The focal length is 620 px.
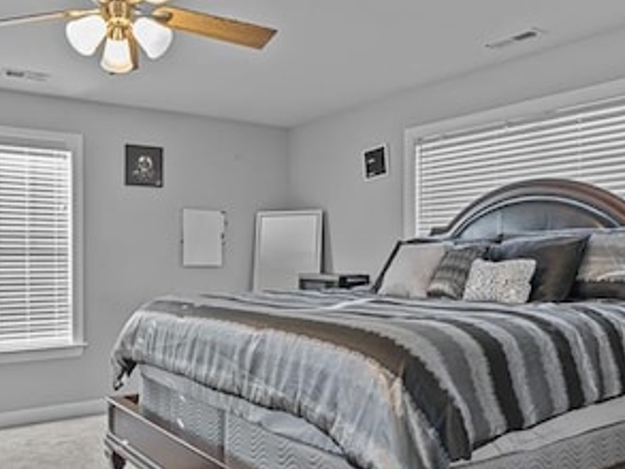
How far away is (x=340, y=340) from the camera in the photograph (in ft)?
6.53

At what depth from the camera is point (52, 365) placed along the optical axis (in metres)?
4.50

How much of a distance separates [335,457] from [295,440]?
0.21m

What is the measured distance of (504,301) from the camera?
10.5 feet

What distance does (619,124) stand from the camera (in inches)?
150

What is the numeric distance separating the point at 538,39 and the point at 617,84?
0.49m

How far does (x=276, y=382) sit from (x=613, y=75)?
284 cm

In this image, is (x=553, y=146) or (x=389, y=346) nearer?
(x=389, y=346)

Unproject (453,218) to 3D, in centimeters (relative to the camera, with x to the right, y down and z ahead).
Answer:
(96, -10, 460)

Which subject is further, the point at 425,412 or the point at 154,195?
the point at 154,195

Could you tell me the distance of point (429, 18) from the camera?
3.44 metres

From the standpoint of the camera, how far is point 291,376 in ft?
6.74

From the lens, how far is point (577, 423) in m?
2.34

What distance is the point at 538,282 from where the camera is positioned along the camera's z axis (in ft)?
10.7

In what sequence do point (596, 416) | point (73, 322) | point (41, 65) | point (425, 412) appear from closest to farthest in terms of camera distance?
point (425, 412), point (596, 416), point (41, 65), point (73, 322)

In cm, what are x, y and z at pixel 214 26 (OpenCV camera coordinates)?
(-42, -86, 257)

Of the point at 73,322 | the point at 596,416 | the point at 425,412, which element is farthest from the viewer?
the point at 73,322

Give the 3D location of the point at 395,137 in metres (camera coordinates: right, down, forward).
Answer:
(0.62, -0.75, 5.05)

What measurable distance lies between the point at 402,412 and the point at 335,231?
12.7ft

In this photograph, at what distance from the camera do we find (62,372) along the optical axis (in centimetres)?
455

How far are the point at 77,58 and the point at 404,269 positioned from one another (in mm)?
2408

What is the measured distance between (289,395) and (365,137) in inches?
140

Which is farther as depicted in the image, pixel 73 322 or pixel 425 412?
pixel 73 322
